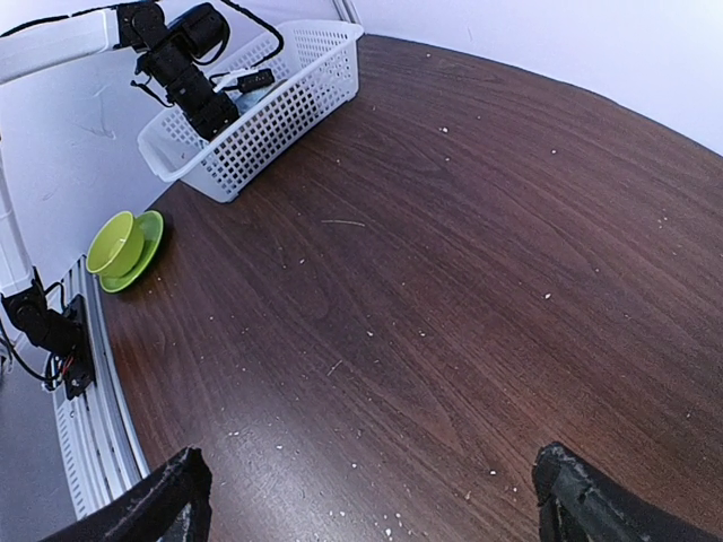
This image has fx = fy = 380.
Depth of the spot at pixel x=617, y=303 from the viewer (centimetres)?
27.5 centimeters.

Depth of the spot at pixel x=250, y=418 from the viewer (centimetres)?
33.3 centimeters.

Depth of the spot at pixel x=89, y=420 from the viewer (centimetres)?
40.0 centimeters.

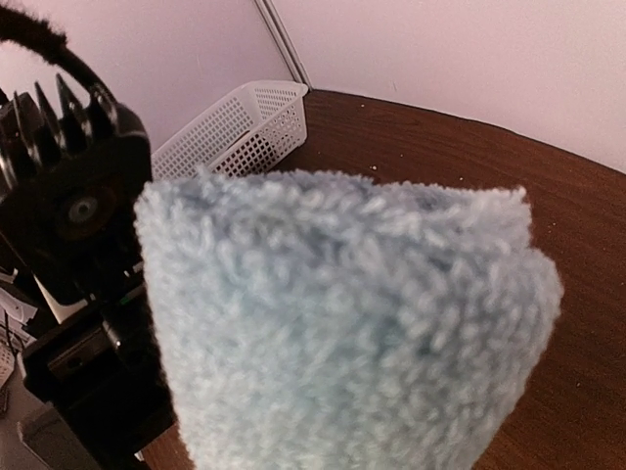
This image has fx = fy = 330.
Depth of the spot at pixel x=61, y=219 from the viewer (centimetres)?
5.8 centimeters.

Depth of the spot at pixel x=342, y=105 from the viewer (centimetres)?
68.2 centimeters.

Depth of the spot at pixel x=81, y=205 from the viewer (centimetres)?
6.0 centimeters.

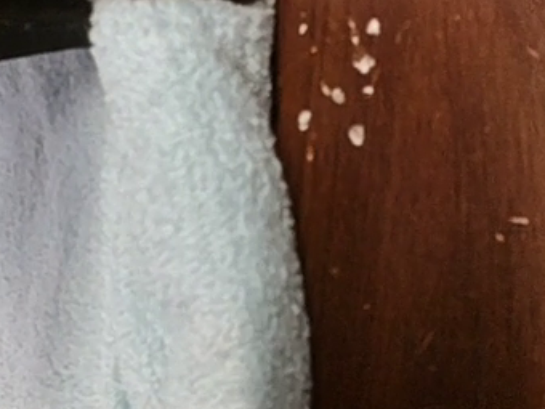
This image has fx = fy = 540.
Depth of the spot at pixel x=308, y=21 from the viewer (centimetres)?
11.6 centimeters.

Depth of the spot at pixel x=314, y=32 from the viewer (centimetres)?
11.4 centimeters.

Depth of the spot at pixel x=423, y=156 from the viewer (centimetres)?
9.4 centimeters.

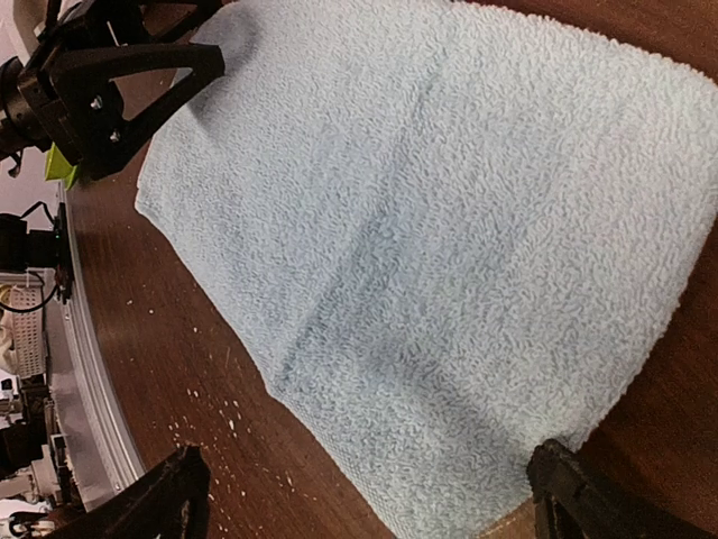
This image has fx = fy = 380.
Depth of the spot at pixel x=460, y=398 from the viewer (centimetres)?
10.4 centimeters.

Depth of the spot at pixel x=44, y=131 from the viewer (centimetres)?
15.9 centimeters.

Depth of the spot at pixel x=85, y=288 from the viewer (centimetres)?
40.3 centimeters.

